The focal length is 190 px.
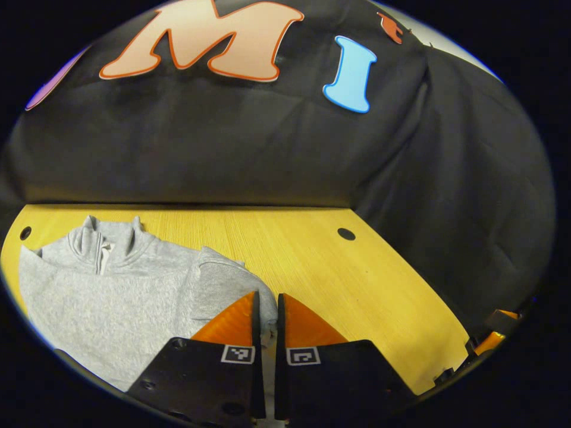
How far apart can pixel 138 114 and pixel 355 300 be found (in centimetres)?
52.1

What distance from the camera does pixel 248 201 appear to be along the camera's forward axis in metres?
0.427

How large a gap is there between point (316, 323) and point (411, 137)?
0.660 m

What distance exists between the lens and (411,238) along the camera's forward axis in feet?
2.083

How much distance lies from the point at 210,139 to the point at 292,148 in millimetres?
170

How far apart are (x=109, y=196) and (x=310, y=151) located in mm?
454

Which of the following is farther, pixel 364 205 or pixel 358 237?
pixel 364 205

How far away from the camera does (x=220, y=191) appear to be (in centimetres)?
38.1

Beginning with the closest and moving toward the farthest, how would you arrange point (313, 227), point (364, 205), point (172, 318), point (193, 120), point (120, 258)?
1. point (172, 318)
2. point (120, 258)
3. point (193, 120)
4. point (313, 227)
5. point (364, 205)

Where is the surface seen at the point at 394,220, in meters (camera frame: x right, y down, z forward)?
(0.415, 0.027, 0.638)

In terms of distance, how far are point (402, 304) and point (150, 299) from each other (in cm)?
43.5

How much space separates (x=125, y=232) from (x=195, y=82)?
0.314 m

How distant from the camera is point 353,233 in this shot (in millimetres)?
483

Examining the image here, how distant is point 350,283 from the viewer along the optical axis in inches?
12.35

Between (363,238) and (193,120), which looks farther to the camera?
(363,238)

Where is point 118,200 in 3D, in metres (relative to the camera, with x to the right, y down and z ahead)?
(-0.346, -0.036, 0.283)

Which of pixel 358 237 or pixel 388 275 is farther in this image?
pixel 358 237

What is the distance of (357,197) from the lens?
1.877 feet

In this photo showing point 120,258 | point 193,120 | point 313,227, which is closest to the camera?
point 120,258

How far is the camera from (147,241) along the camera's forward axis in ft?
0.810

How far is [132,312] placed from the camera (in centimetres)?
14.7

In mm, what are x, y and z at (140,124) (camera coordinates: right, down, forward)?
(-245, -179, 220)

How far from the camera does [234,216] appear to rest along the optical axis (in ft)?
1.339
